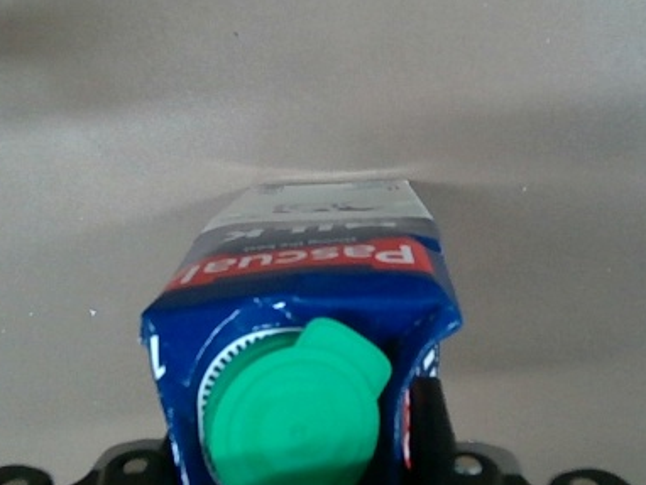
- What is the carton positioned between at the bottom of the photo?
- Black gripper parts
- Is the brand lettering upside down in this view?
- Yes, the brand lettering appears upside down.
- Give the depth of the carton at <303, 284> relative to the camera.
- About 122 mm from the camera.
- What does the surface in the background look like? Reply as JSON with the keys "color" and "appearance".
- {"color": "greyish beige", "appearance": "plain and mostly smooth, with a few small specks"}
